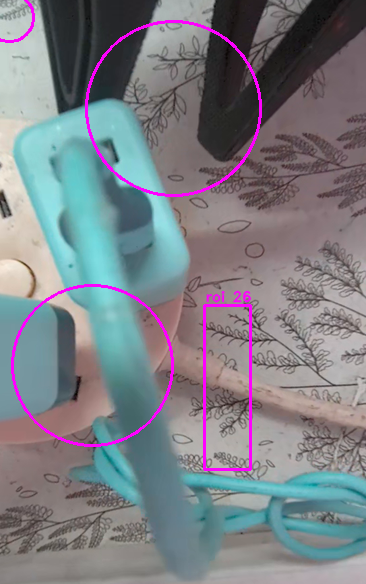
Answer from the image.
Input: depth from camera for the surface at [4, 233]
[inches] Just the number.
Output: 5.3
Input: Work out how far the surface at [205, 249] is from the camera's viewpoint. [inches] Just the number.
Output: 6.8
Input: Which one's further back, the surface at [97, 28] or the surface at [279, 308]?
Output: surface at [279, 308]
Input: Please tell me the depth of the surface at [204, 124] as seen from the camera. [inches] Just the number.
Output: 6.1
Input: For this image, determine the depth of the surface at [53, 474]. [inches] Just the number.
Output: 6.3
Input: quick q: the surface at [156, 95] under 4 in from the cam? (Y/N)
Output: N.
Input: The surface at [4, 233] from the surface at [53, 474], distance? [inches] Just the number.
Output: 3.5
